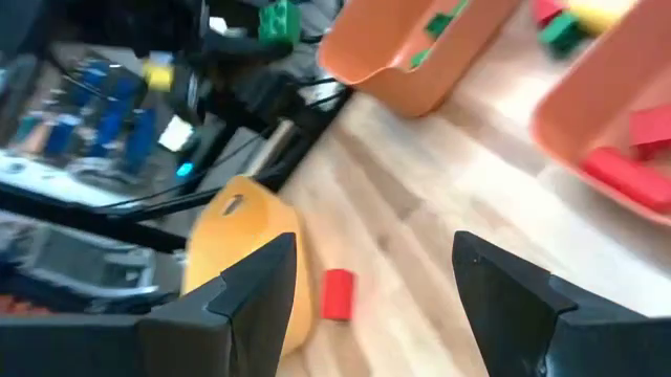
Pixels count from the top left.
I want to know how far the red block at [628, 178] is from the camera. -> 9.8 inches.
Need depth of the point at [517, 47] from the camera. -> 15.8 inches.
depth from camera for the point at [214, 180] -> 36.1 inches.
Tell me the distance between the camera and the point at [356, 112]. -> 23.6 inches.
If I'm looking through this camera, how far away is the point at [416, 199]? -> 16.8 inches.
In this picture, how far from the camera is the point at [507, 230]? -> 13.0 inches.
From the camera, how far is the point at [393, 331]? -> 14.9 inches.
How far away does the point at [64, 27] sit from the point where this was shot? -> 9.7 inches.
